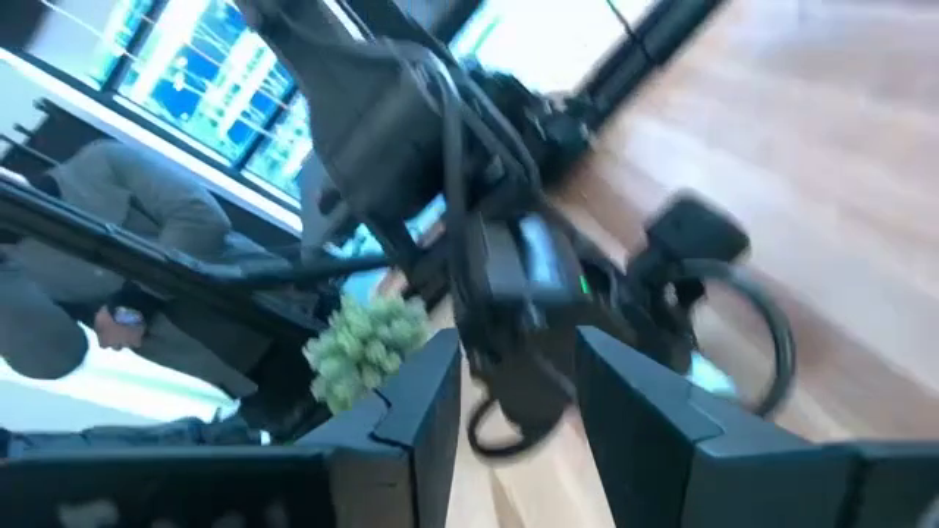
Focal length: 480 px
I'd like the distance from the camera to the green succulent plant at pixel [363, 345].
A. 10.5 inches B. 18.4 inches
B
